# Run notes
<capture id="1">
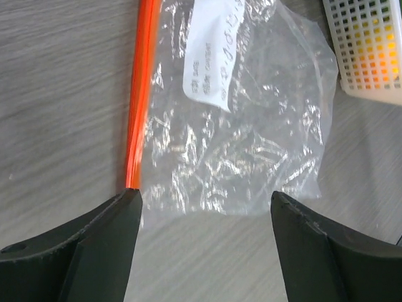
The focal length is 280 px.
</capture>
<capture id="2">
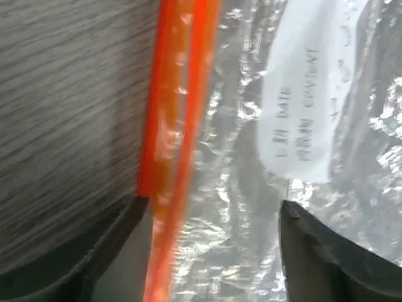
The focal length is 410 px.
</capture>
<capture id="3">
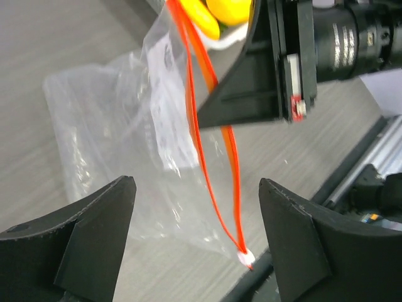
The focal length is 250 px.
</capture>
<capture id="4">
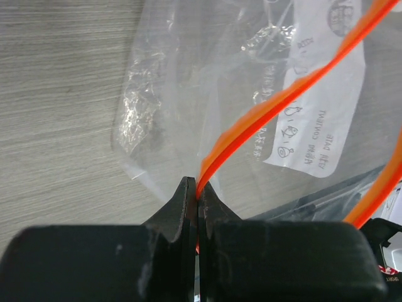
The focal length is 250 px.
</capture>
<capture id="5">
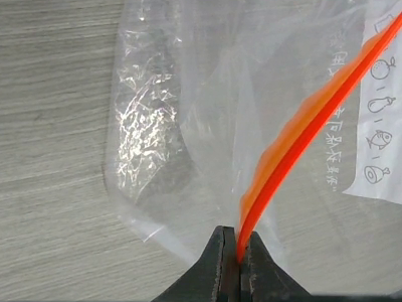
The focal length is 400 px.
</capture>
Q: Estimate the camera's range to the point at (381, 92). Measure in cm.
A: roughly 36.2 centimetres
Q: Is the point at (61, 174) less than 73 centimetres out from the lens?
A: yes
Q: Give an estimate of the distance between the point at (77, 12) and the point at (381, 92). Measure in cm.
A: roughly 26.6 centimetres
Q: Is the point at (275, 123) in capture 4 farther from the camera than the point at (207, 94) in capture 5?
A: yes
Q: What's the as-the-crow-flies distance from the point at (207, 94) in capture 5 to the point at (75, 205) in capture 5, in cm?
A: roughly 13.1 centimetres
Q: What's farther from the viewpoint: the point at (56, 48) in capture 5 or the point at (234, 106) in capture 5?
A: the point at (234, 106) in capture 5
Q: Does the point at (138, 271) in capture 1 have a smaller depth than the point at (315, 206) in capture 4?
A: yes
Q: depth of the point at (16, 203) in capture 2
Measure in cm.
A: roughly 12.5 centimetres
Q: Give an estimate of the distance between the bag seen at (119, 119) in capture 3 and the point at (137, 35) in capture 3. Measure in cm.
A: roughly 16.6 centimetres
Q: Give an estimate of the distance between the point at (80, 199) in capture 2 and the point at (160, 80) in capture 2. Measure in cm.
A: roughly 4.9 centimetres
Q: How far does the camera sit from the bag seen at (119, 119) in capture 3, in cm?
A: roughly 41.7 centimetres
